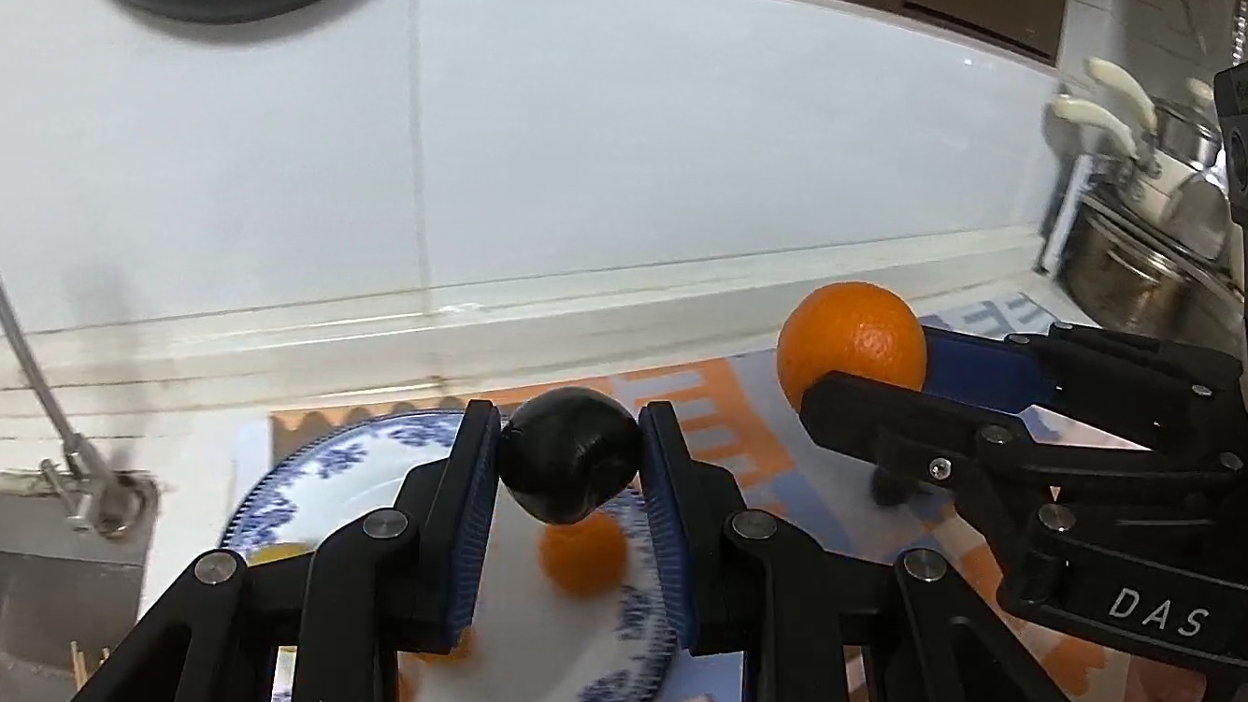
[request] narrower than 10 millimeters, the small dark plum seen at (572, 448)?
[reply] No.
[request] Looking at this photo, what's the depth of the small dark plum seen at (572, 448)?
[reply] Around 110 millimeters.
